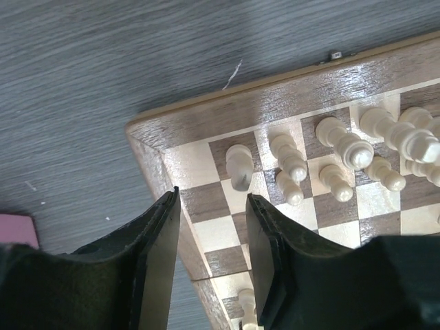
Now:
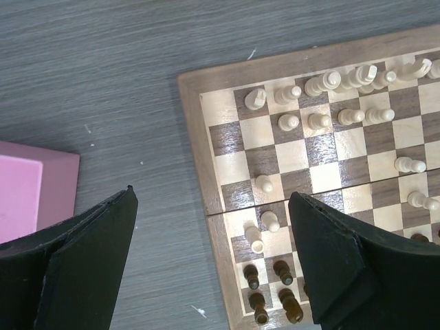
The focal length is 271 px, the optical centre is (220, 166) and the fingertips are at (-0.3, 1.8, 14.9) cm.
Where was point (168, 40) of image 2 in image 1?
[106, 60]
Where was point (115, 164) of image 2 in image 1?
[76, 221]
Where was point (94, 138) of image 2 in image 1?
[42, 196]
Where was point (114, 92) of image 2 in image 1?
[50, 140]
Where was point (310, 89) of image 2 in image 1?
[323, 132]
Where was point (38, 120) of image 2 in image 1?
out of view
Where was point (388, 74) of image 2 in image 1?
out of view
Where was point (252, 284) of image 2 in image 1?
out of view
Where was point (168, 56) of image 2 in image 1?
[110, 84]
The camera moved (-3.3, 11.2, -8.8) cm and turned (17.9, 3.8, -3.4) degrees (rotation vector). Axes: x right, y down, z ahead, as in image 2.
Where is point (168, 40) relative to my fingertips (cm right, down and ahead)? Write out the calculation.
Same point in image 1: (106, 60)
Lens distortion: small
With the camera's turn undone = (106, 60) rotated by (-17.9, -3.8, 3.4) degrees = (97, 141)
Shift in y = 141 - 40 = 101 px
Pixels from centre = 141 - 166 = -25 px
Depth = (focal length * move down - pixels from centre * move ahead) / shift = (271 * 11.2 - (-25) * (-8.8)) / 101 = (3035.2 - 220) / 101 = 2815.2 / 101 = 27.9 cm
Right of the camera = (x - centre x) * depth / focal length = (168 - 220) * 27.9 / 271 = -5.4 cm
Down from the camera = (y - centre y) * depth / focal length = (40 - 166) * 27.9 / 271 = -13.0 cm
From the fingertips = (right, down, depth) - fingertips = (-5.4, -13.0, 27.9) - (-0.3, 1.8, 14.9) = (-5.1, -14.8, 13.0) cm
Is that point where the fingertips would close? no
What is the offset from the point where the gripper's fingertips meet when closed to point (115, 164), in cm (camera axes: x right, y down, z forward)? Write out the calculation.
Same point in image 1: (76, 221)
Lens distortion: small
With the camera's turn undone = (76, 221) rotated by (-17.9, -3.8, 3.4) degrees = (26, 312)
Shift in y = 312 - 164 = 148 px
Pixels from centre = 312 - 166 = 146 px
Depth = (focal length * move down - pixels from centre * move ahead) / shift = (271 * 11.2 - 146 * (-8.8)) / 148 = (3035.2 - (-1284.8)) / 148 = 4320 / 148 = 29.2 cm
Right of the camera = (x - centre x) * depth / focal length = (115 - 220) * 29.2 / 271 = -11.3 cm
Down from the camera = (y - centre y) * depth / focal length = (164 - 166) * 29.2 / 271 = -0.2 cm
From the fingertips = (right, down, depth) - fingertips = (-11.3, -0.2, 29.2) - (-0.3, 1.8, 14.9) = (-11.0, -2.0, 14.3) cm
Is that point where the fingertips would close? no
